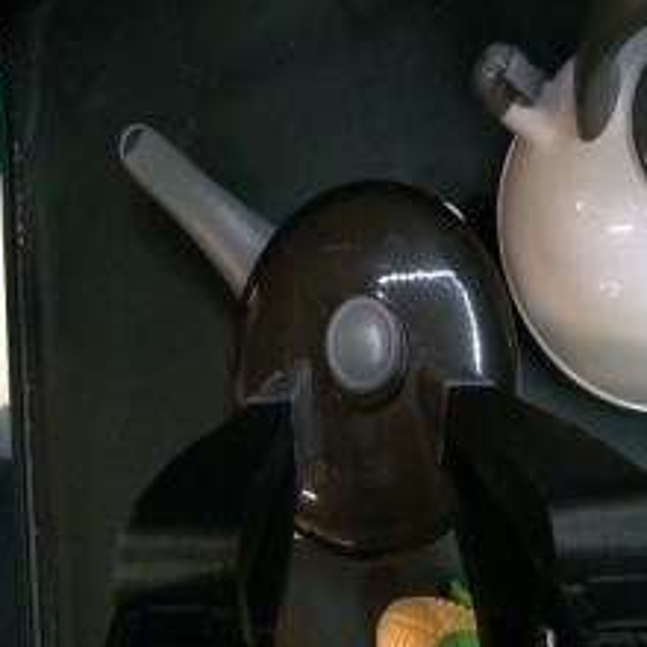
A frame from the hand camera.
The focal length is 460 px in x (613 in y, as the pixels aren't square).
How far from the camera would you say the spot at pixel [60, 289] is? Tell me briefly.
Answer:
It's 27.6 centimetres away.
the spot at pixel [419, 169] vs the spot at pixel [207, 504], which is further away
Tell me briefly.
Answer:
The spot at pixel [419, 169] lies farther out.
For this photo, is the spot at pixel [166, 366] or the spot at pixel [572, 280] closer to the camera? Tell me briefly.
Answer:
The spot at pixel [572, 280] is in front.
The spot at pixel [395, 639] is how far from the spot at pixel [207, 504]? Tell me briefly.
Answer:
Roughly 13.3 centimetres.
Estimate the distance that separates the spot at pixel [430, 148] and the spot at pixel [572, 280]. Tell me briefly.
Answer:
The distance is about 10.2 centimetres.
